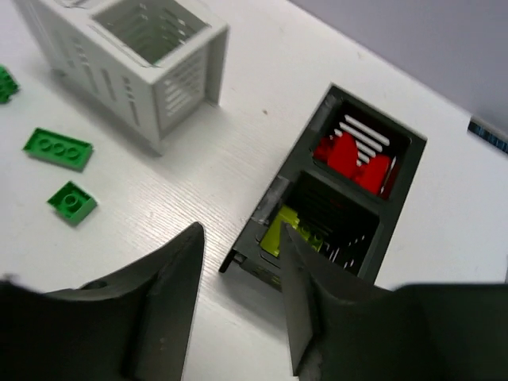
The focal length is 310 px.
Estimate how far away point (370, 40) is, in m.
0.50
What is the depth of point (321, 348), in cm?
6.7
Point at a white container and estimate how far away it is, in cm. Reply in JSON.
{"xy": [138, 67], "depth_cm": 26.3}
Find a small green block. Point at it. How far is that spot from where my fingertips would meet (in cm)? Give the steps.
Where the fingertips would meet: at (241, 229), depth ≈ 14.9 cm
Small green block: at (71, 202), depth ≈ 33.1 cm
Ahead = object depth - fingertip depth = 33.1 - 14.9 = 18.2 cm
Right of the fingertips ≈ -18.9 cm
Down from the fingertips ≈ -0.8 cm
Distance = √(ahead² + right² + down²) = √(18.2² + (-18.9)² + (-0.8)²) = 26.3 cm
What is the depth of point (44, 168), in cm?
34.7
